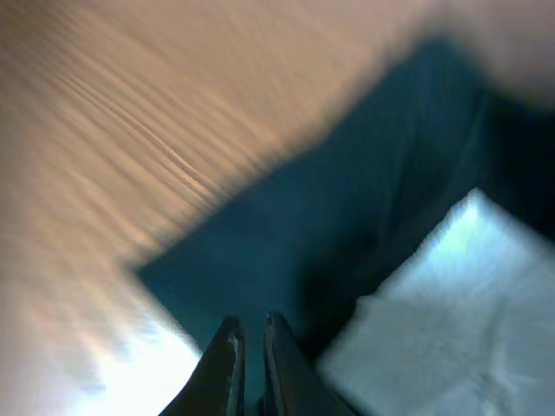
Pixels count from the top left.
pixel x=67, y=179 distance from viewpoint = 0.184m.
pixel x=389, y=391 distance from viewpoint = 0.142m.
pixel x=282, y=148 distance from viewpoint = 0.167m.
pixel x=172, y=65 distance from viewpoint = 0.185m.
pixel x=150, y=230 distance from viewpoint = 0.171m.
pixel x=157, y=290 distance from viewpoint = 0.165m.
